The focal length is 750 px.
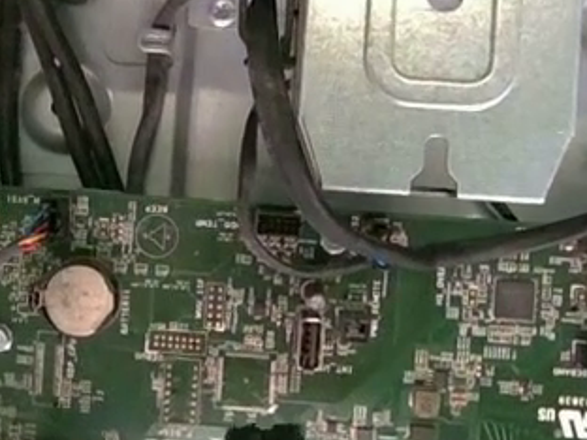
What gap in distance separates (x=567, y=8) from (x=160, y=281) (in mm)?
131

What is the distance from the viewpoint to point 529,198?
0.136m

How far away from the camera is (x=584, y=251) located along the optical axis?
220 mm

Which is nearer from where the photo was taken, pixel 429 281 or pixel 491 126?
pixel 491 126

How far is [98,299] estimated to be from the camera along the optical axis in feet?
0.682

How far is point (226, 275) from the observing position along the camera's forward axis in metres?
0.216

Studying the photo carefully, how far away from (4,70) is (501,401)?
0.576ft

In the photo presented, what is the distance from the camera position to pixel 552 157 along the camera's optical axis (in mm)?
135

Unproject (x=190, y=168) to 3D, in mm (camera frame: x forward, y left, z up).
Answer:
(226, 31, 16)

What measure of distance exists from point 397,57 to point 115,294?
0.382 feet

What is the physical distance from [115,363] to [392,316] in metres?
0.080

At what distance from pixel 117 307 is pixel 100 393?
0.085 feet

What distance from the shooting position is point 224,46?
8.77 inches

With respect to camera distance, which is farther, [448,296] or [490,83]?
[448,296]

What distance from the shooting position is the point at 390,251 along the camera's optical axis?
18.3cm

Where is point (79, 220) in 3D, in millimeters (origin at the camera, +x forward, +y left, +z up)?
(212, 62, 0)

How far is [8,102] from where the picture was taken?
0.725 ft

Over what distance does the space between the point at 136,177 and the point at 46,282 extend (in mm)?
40

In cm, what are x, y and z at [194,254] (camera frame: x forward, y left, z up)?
(21.5, 2.9, -1.0)

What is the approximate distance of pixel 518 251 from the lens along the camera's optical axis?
0.211m

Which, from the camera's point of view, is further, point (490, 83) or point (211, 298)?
point (211, 298)
